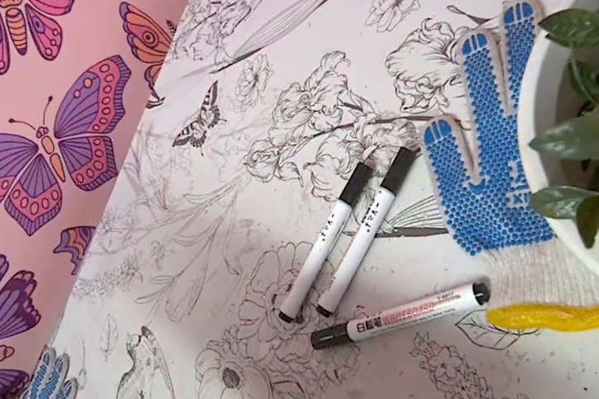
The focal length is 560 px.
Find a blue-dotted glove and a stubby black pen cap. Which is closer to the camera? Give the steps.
Blue-dotted glove: at (546, 290), depth ≈ 33.0 cm
Stubby black pen cap: at (363, 169), depth ≈ 45.8 cm
Compare the depths: 33.0 < 45.8
Answer: blue-dotted glove
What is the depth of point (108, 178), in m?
0.830
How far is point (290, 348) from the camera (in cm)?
45.8
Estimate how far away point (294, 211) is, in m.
0.508
